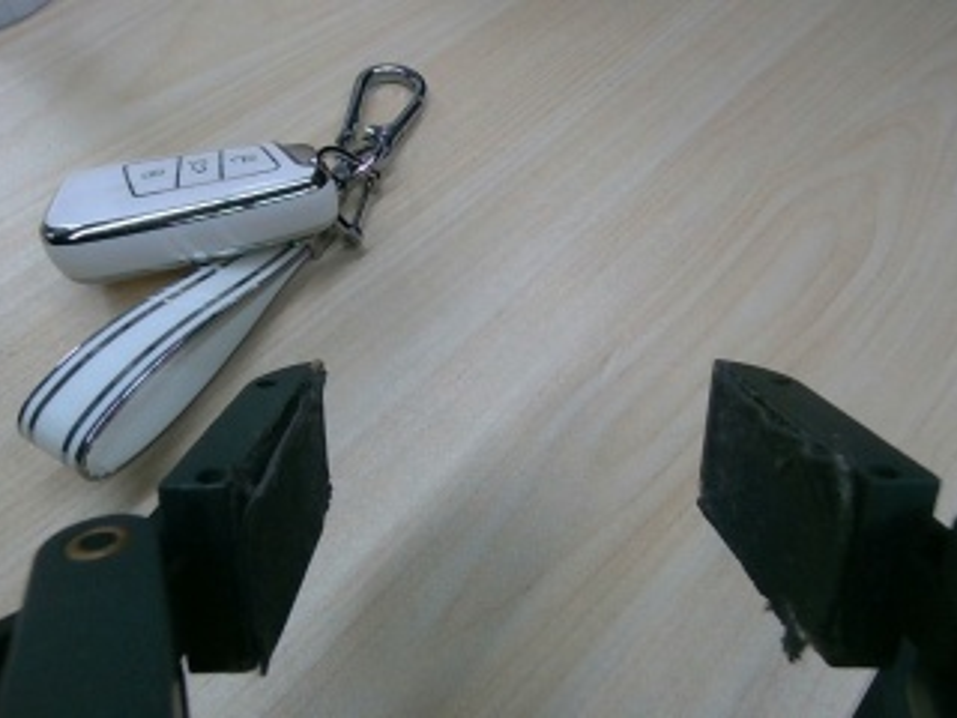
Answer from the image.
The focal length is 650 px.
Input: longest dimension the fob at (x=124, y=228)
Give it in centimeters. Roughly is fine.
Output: 7
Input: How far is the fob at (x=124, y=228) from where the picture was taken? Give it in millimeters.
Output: 146
